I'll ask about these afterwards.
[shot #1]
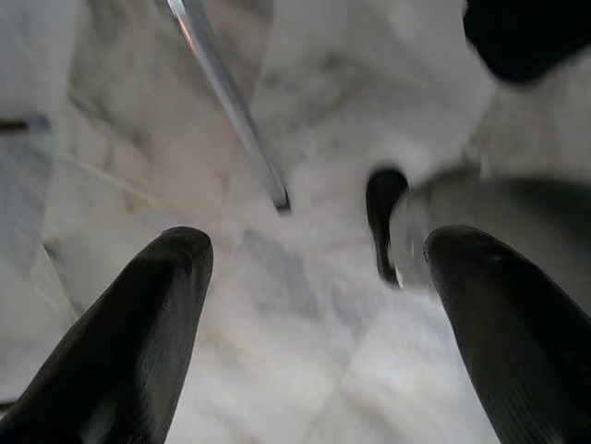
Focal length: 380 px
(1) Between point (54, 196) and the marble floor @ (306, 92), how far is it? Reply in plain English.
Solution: About 46.1 centimetres, straight-line.
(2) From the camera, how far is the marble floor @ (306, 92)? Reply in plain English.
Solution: 58.1 centimetres or so.
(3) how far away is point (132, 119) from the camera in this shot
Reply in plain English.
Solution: Looks like 60.6 centimetres.
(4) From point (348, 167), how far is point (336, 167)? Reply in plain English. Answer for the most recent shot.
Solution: ~1.9 centimetres
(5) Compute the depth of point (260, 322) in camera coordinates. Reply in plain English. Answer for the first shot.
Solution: I'd estimate 63.6 centimetres.
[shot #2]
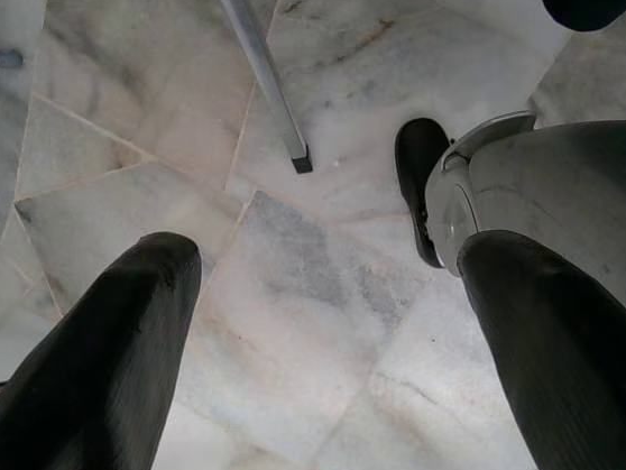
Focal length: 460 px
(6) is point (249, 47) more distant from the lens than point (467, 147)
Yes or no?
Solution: Yes.
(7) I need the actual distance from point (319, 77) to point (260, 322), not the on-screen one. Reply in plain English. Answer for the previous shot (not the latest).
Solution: Just about 40.9 centimetres.
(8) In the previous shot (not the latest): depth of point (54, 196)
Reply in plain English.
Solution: Close to 63.5 centimetres.
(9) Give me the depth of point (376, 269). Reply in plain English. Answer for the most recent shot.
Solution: Depth: 61.1 centimetres.
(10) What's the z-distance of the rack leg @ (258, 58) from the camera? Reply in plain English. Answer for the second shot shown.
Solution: That's 41.0 centimetres.
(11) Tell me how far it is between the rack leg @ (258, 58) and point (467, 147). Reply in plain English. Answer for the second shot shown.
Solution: Approximately 21.2 centimetres.
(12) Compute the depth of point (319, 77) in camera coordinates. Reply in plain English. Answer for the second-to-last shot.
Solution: 57.7 centimetres.
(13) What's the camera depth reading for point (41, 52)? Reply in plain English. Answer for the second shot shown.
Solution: I'd say 61.2 centimetres.
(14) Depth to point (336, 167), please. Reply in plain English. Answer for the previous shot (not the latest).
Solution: Its depth is about 59.1 centimetres.
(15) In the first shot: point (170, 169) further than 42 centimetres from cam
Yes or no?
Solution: Yes.
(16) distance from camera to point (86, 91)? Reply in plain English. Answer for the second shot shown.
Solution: Roughly 61.2 centimetres.
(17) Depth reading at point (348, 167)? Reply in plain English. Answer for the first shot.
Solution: It's about 59.0 centimetres away.
